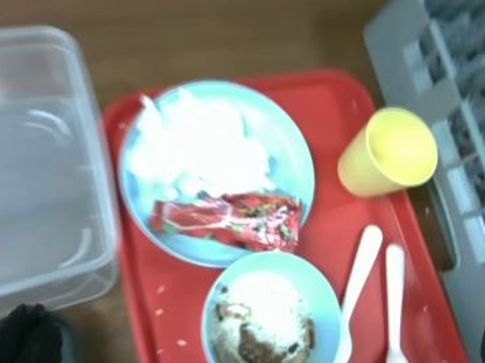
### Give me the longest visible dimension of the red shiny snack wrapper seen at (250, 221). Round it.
13 cm

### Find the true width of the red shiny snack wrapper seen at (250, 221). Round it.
4 cm

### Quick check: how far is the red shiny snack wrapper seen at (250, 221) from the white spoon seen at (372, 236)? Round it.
14 cm

